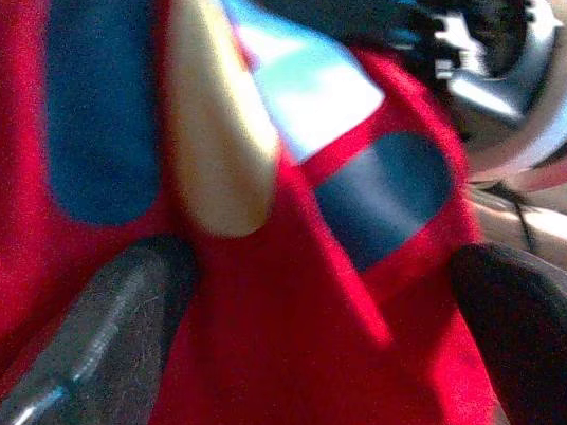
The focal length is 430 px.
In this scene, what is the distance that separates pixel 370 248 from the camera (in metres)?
0.094

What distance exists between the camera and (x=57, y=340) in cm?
5.7

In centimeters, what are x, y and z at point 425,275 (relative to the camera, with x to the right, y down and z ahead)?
(3.3, 1.5, 9.7)

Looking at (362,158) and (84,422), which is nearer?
(84,422)

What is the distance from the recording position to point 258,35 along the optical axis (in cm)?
9.4

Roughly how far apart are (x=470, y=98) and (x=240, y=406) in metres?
0.097

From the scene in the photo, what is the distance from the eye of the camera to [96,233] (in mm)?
94

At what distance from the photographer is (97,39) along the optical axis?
0.091 meters

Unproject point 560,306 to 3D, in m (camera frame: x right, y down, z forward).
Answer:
(0.043, 0.015, 0.066)

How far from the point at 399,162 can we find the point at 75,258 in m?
0.076

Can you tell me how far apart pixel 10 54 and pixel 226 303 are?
0.072 m

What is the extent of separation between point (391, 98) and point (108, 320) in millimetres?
77

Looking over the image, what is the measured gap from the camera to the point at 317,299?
0.292 ft

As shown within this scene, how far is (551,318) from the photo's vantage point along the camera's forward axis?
65 mm

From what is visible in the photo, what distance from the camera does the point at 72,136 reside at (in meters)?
0.092

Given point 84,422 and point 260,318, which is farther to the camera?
point 260,318

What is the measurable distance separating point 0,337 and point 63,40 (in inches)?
2.49

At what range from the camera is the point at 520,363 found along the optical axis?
72mm

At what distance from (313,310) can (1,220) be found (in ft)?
0.226

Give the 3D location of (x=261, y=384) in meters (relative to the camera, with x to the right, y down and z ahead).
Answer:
(-0.005, 0.038, 0.093)
